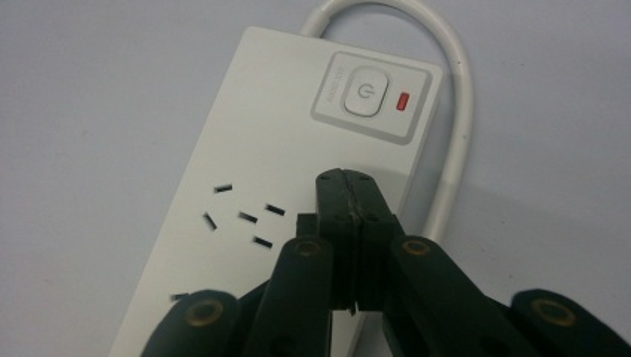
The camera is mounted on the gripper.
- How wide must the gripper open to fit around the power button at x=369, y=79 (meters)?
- around 0.013 m
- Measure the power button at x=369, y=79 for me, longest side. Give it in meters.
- around 0.018 m
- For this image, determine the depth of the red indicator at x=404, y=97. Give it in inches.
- around 4.4 in
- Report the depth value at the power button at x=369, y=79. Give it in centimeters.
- around 11.6 cm
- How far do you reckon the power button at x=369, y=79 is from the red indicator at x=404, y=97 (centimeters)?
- around 1.4 cm
